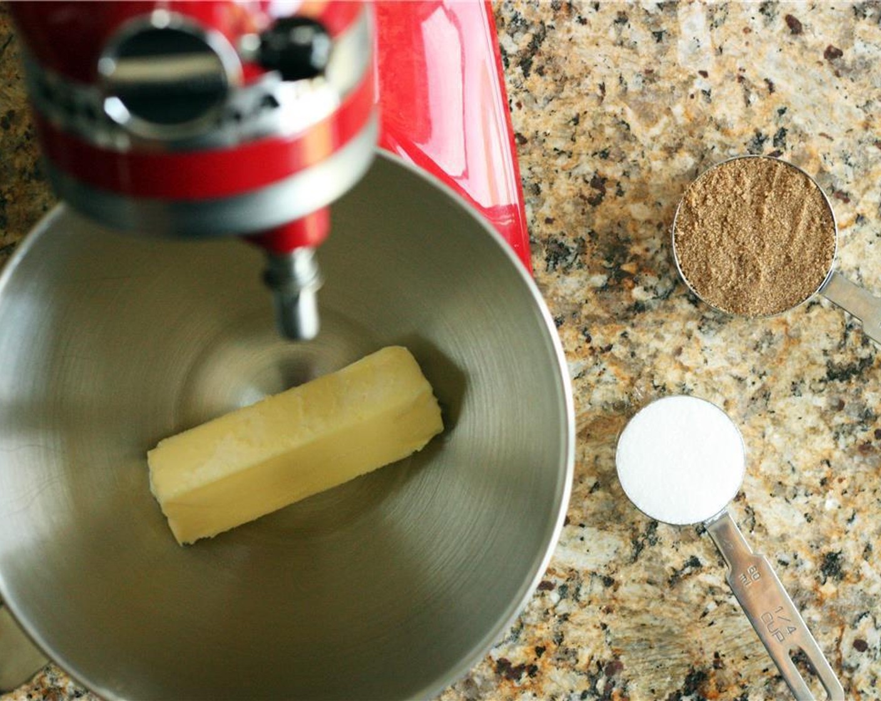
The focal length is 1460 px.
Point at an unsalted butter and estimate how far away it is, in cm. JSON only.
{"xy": [293, 444], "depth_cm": 61.3}
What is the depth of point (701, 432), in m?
0.666
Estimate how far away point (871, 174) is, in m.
0.689
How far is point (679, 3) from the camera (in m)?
0.687
